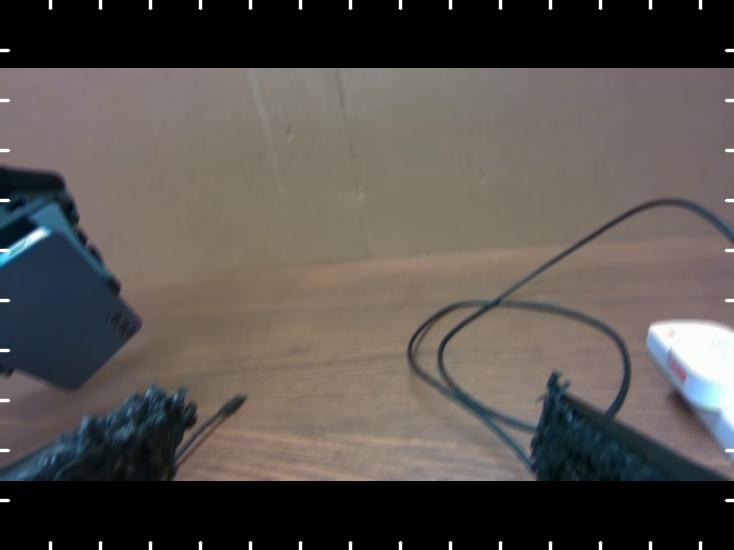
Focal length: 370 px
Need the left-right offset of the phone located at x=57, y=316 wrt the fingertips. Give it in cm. left by 20.9 cm
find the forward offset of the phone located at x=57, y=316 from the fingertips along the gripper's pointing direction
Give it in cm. approximately 14.2 cm
